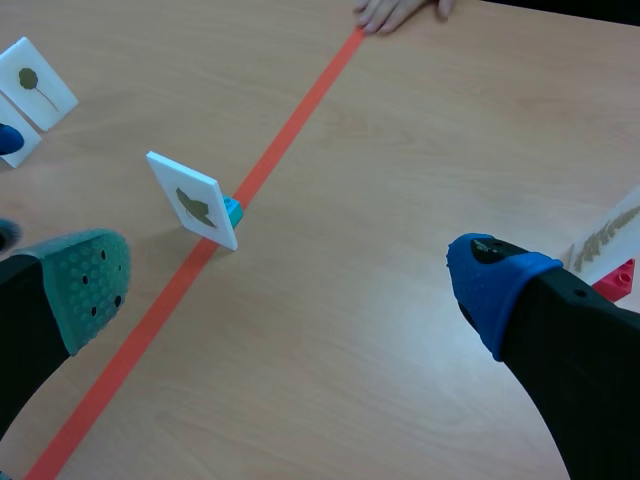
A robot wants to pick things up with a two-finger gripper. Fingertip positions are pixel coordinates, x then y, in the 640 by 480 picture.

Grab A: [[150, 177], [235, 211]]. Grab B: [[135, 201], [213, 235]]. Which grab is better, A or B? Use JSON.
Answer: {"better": "A", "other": "misses"}

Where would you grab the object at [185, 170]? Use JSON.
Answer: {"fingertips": [[167, 212], [213, 173]]}

